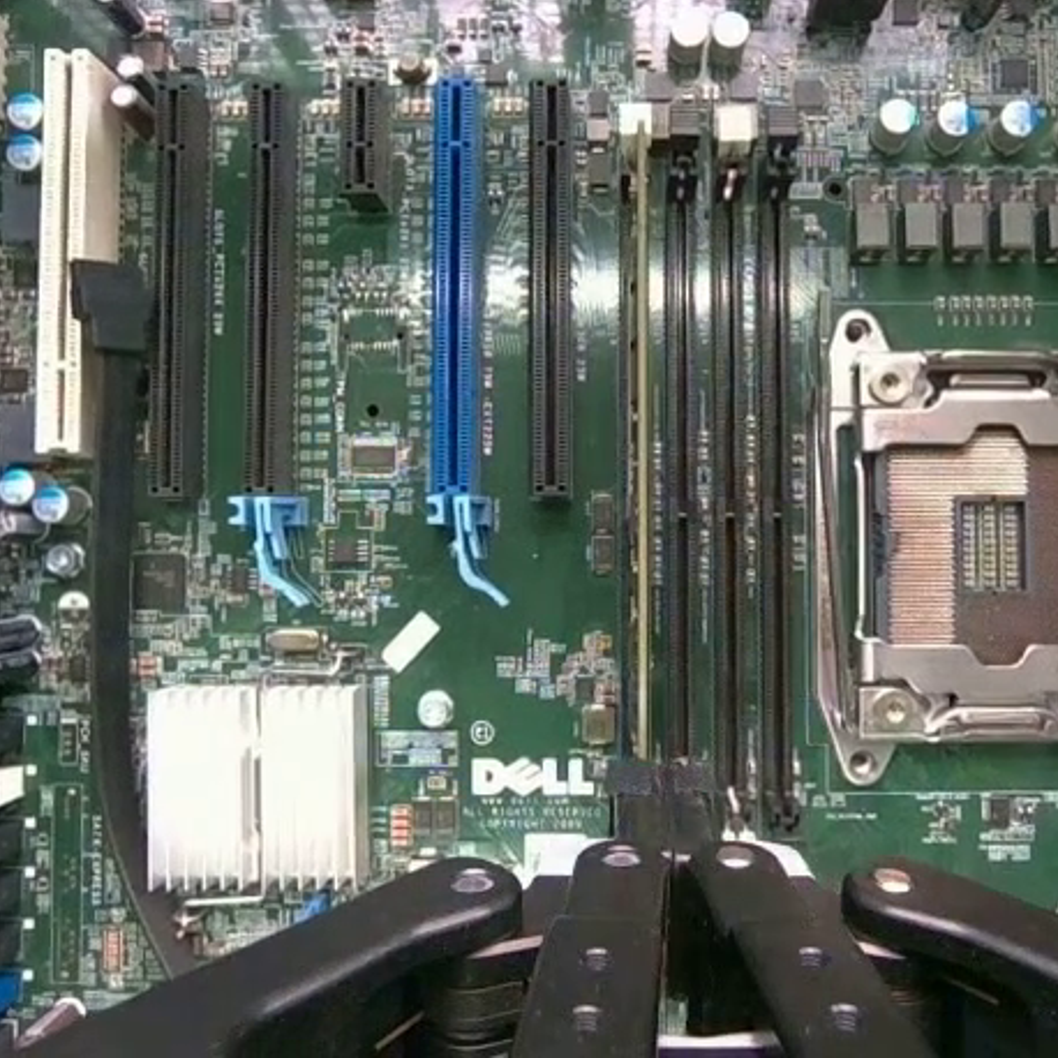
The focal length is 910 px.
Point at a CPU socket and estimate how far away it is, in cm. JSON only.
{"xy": [987, 504], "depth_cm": 19.7}
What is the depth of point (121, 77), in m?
0.195
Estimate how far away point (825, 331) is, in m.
0.200
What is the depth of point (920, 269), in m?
0.201
